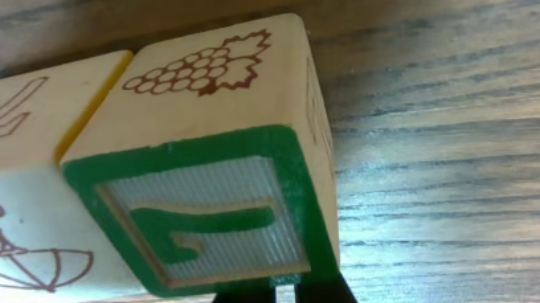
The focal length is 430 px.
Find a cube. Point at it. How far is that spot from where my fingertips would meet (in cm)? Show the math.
Where the fingertips would meet: pixel (295, 250), depth: about 9.5 cm
Cube: pixel (199, 159), depth: about 5.0 cm
Ahead = object depth - fingertip depth = 5.0 - 9.5 = -4.5 cm
Right of the fingertips: about -1.1 cm
Down from the fingertips: about -2.7 cm
Straight-line distance = sqrt(ahead^2 + right^2 + down^2) = sqrt((-4.5)^2 + (-1.1)^2 + (-2.7)^2) = 5.4 cm
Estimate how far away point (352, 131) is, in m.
0.085
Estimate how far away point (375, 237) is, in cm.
10.3
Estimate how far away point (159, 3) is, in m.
0.072
